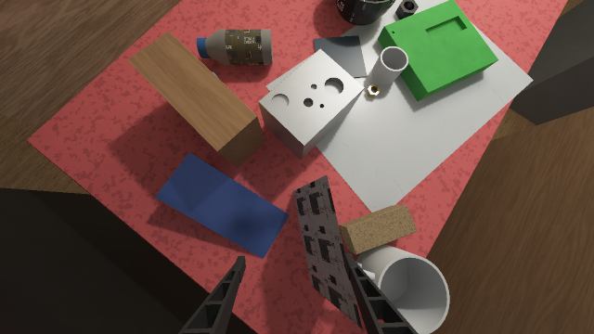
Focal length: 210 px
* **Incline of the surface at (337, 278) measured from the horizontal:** 76°
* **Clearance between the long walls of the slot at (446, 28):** 3 cm
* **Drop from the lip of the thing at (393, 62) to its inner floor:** 3 cm
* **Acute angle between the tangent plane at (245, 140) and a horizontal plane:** 90°
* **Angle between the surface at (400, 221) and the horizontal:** 0°
